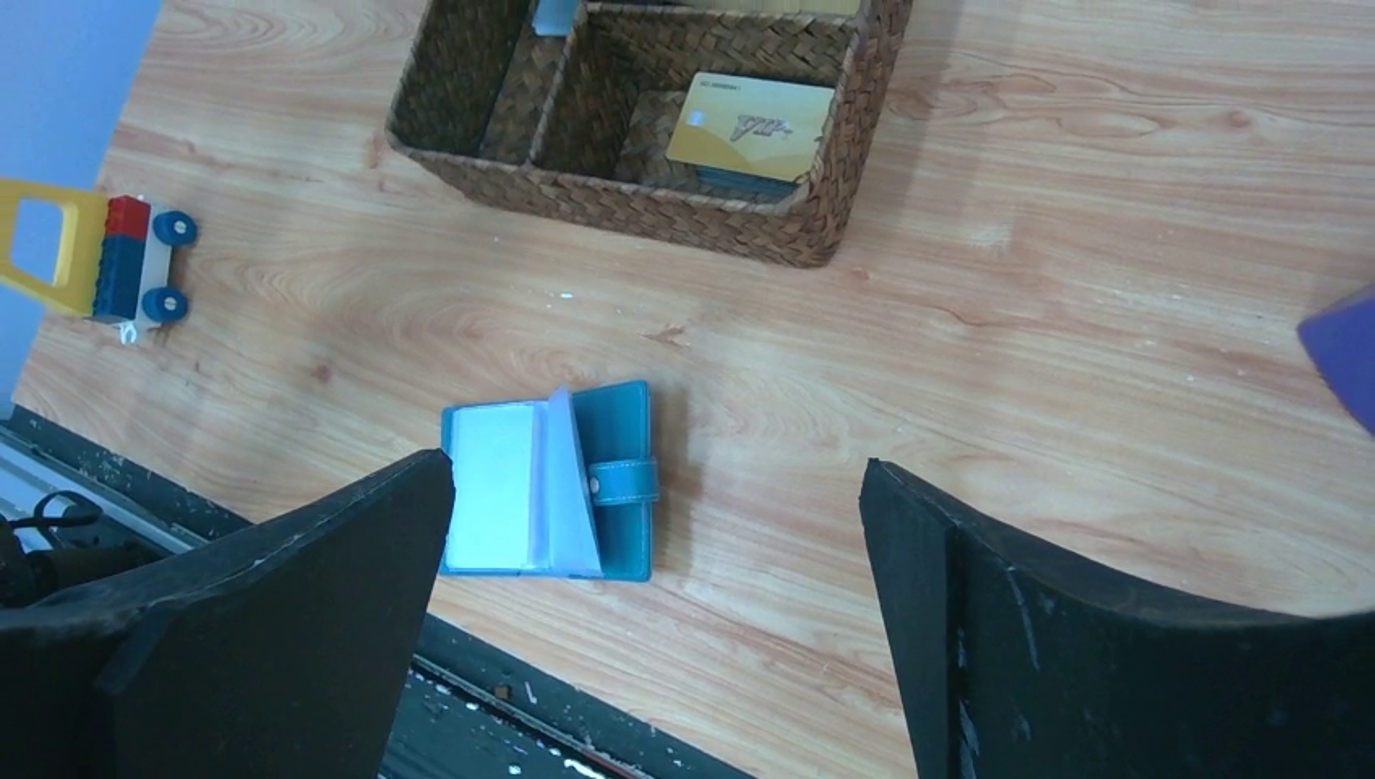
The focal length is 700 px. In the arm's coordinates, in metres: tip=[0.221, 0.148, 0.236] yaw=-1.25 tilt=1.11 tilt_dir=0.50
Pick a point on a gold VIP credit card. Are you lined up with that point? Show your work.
Gold VIP credit card: at (751, 120)
Going straight down, the gripper lands at: (819, 505)
Error right in the picture ≈ -0.023 m
Error up in the picture ≈ 0.205 m
Picture right, in the arm's axes = (cos(yaw), sin(yaw)) = (cos(-1.25), sin(-1.25)) = (0.315, -0.949)
Picture up, in the arm's axes = (-sin(yaw), cos(yaw)) = (0.949, 0.315)
Move = error right * picture right + error up * picture up = -0.023 * (0.315, -0.949) + 0.205 * (0.949, 0.315) = (0.187, 0.086) m
Goal = tip + move = (0.221, 0.148) + (0.187, 0.086) = (0.408, 0.234) m
Distance to move = sqrt(0.187^2 + 0.086^2) = 0.206 m
Lined up (within 0.02 m)? 0.206 >= 0.02, so no
